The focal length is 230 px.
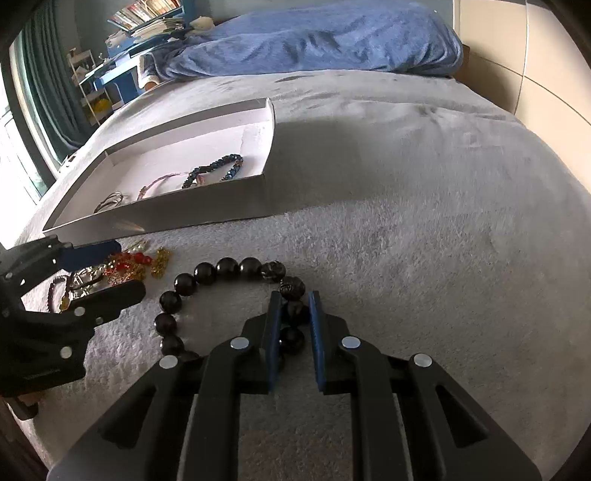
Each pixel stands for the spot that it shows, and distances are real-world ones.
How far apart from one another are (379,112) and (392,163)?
6.36 inches

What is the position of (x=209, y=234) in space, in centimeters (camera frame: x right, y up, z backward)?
(-6.5, 0.5, -16.5)

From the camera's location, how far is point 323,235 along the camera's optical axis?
154 mm

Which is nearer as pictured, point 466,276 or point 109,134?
point 466,276

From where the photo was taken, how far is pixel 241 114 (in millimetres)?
275

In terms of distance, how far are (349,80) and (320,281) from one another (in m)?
0.558

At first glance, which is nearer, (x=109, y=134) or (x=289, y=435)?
(x=289, y=435)

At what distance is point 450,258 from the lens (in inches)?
5.18

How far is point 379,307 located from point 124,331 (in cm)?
16.5

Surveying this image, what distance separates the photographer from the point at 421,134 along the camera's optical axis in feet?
0.811

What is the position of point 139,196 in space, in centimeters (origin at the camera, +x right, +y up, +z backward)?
(-16.5, 4.7, -20.3)

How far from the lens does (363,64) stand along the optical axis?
0.635m

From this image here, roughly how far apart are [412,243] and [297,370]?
0.108 m

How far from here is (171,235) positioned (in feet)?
0.555

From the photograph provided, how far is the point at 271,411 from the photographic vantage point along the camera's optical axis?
0.285 ft

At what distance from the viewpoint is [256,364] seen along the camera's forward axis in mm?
70

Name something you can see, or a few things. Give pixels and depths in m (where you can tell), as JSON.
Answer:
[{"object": "shallow white box", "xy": [176, 213], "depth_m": 0.159}, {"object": "teal beaded bracelet", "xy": [221, 167]}, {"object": "black beaded bracelet", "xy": [206, 273]}, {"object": "blue pillow", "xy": [326, 37]}]

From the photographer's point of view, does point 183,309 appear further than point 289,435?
Yes
